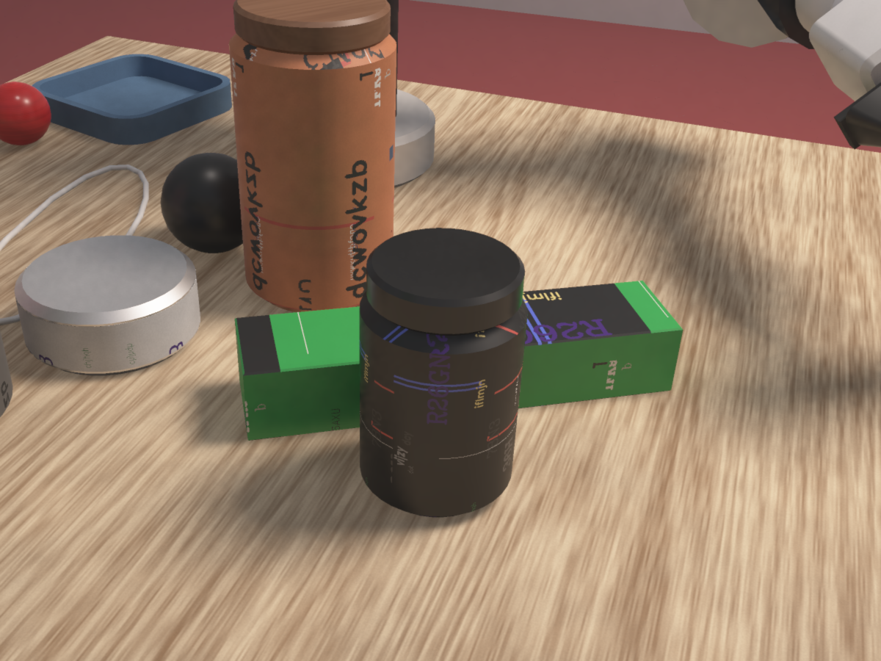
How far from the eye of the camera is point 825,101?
2.707 m

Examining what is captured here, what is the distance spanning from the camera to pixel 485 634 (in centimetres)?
36.3

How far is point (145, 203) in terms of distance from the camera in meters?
0.635

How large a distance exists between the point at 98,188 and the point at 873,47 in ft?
1.515

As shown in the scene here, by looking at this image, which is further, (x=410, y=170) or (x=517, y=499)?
(x=410, y=170)

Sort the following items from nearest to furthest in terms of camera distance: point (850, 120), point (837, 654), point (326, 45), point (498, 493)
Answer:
point (837, 654), point (498, 493), point (326, 45), point (850, 120)

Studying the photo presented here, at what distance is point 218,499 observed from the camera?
0.416 meters

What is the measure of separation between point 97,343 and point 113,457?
0.063 m

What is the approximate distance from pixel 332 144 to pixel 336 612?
222 mm

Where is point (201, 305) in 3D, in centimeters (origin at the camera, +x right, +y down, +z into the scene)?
(-12.7, -1.3, 54.2)

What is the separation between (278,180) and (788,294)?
292 millimetres

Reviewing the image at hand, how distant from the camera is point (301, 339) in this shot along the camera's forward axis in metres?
0.453

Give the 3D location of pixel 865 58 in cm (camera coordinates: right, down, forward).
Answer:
(20.7, -13.2, 49.7)

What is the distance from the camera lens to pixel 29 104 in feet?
2.255

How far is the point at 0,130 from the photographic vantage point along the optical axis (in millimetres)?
688

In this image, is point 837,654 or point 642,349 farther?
point 642,349

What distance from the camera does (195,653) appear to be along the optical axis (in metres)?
0.351
